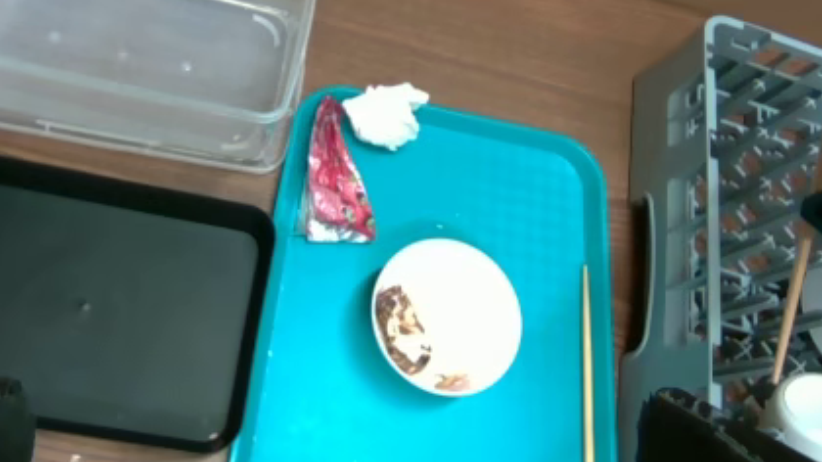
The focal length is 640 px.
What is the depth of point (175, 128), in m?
0.502
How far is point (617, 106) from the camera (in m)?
0.668
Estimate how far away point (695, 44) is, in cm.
59.7
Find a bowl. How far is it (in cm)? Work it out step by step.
Position in the image: (447, 322)
Edges: (446, 239), (446, 396)
Span in pixels = 396 - 239 = 157 px
Physical span ~ 12.2 cm
Depth = focal length * physical span / span in pixels = 640 * 12.2 / 157 = 49.7 cm
